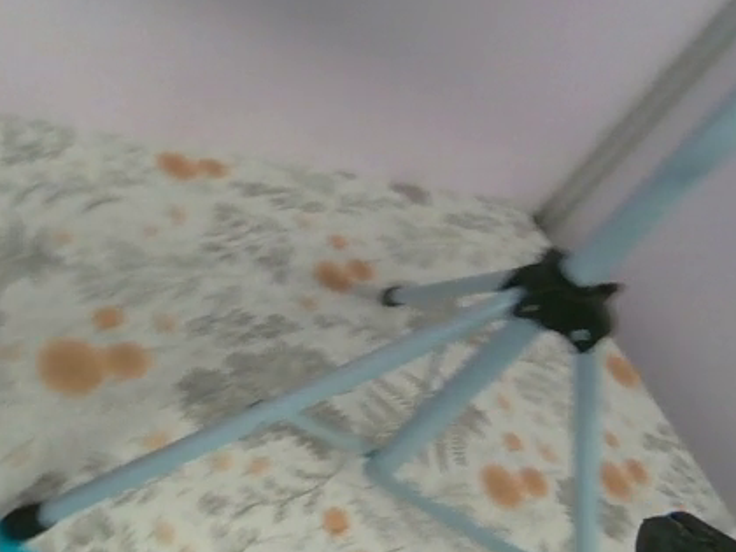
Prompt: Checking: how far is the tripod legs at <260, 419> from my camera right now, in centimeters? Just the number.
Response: 40.9

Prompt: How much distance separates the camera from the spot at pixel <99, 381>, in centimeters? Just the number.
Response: 50.5

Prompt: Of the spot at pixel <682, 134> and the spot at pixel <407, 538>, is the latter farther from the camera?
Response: Nope

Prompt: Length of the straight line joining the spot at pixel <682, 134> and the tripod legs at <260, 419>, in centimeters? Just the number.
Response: 70.8

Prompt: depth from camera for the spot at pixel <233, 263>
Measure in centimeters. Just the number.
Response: 65.6

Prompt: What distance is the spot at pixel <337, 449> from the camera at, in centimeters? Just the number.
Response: 57.8

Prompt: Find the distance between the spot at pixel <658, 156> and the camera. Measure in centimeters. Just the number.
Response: 94.1

